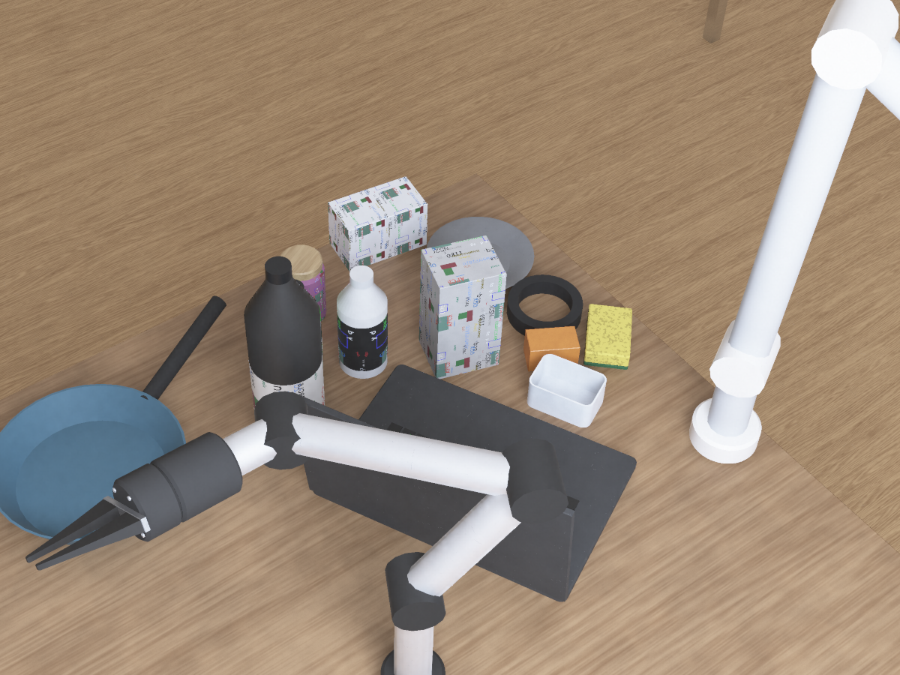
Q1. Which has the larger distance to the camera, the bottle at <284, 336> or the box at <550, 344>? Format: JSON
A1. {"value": "box"}

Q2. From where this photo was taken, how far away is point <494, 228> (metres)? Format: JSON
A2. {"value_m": 2.08}

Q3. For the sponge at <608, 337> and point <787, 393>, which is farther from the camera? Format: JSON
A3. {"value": "point <787, 393>"}

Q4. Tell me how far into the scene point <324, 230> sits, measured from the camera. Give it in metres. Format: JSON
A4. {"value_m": 3.24}

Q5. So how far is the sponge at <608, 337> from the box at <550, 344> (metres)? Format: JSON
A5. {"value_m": 0.09}

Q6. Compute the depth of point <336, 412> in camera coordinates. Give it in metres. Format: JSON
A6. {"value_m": 1.57}

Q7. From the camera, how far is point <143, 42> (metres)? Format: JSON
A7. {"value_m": 3.70}

